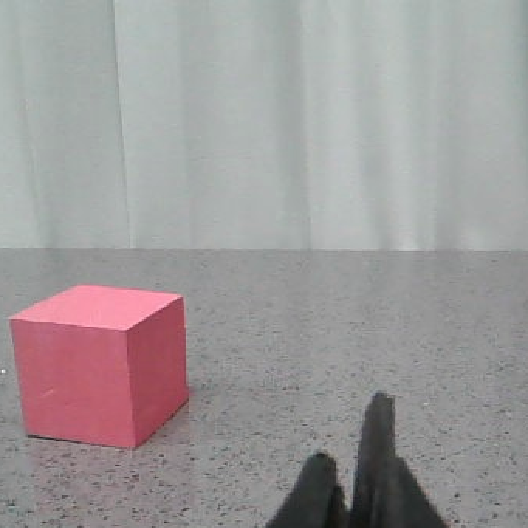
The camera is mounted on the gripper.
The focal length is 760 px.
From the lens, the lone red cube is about 35.3 cm away.
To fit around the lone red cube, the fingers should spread 7.9 cm.
